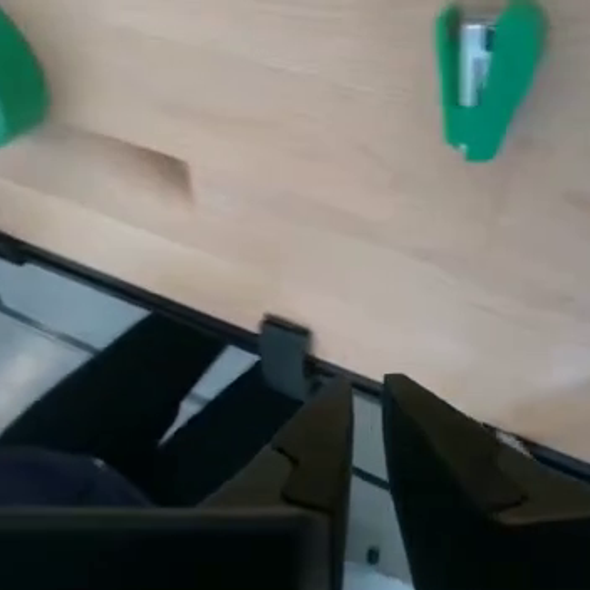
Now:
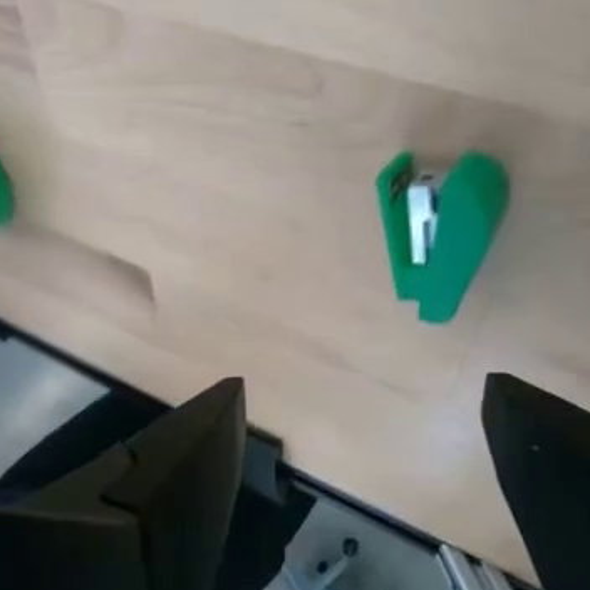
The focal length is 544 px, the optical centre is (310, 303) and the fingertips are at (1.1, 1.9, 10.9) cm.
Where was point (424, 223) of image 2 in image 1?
[476, 63]
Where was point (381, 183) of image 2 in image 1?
[439, 24]
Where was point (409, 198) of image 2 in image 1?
[462, 40]
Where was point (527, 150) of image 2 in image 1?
out of view
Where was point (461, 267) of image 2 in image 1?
[508, 101]
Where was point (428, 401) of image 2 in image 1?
[456, 264]
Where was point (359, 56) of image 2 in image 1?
out of view
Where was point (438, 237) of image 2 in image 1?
[490, 74]
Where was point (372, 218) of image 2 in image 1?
[422, 71]
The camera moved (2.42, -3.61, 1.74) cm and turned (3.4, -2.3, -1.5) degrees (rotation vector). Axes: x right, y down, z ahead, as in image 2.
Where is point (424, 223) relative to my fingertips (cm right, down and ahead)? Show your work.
Same point in image 1: (476, 63)
Lens distortion: small
Corrected for the turn = (476, 63) rotated by (-3.4, 2.3, 1.5) degrees = (502, 102)
Disparity in y = 102 − 223 = -121 px
Pixels from centre = 102 − 303 = -201 px
Depth = (focal length × move down − pixels from centre × move ahead) / disparity = (544 × (-3.61) − (-201) × 1.74) / (-121) = (-1963.84 − (-349.74)) / (-121) = -1614.1 / (-121) = 13.3 cm
Right of the camera = (x − centre x) × depth / focal length = (424 − 310) × 13.3 / 544 = 2.8 cm
Down from the camera = (y − centre y) × depth / focal length = (223 − 303) × 13.3 / 544 = -2.0 cm
Offset = (right, down, depth) − fingertips = (2.8, -2.0, 13.3) − (1.1, 1.9, 10.9) = (1.7, -3.9, 2.4) cm
Is that point where the fingertips would close? no
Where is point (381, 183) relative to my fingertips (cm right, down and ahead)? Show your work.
Same point in image 1: (439, 24)
Lens distortion: small
Corrected for the turn = (439, 24) rotated by (-3.4, 2.3, 1.5) degrees = (465, 65)
Disparity in y = 65 − 183 = -118 px
Pixels from centre = 65 − 303 = -238 px
Depth = (focal length × move down − pixels from centre × move ahead) / disparity = (544 × (-3.61) − (-238) × 1.74) / (-118) = (-1963.84 − (-414.12)) / (-118) = -1549.72 / (-118) = 13.1 cm
Right of the camera = (x − centre x) × depth / focal length = (381 − 310) × 13.1 / 544 = 1.7 cm
Down from the camera = (y − centre y) × depth / focal length = (183 − 303) × 13.1 / 544 = -2.9 cm
Offset = (right, down, depth) − fingertips = (1.7, -2.9, 13.1) − (1.1, 1.9, 10.9) = (0.6, -4.8, 2.2) cm
Is that point where the fingertips would close? no
